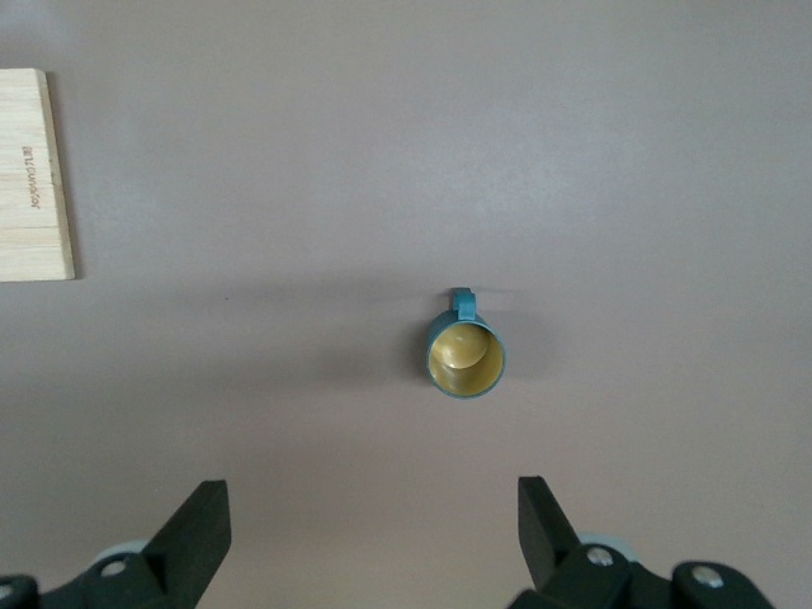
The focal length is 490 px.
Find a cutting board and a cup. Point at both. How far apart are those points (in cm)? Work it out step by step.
Cutting board: pixel (34, 241), depth ≈ 57.3 cm
Cup: pixel (466, 352), depth ≈ 59.7 cm
Offset across the image ≈ 52.7 cm
Depth offset = 59.7 − 57.3 = 2.4 cm
Total distance = √(offset across the image² + depth offset²) = √(52.7² + 2.4²) = 52.8 cm
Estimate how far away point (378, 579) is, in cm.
65.8
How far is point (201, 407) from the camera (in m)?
0.624
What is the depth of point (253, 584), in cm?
66.5
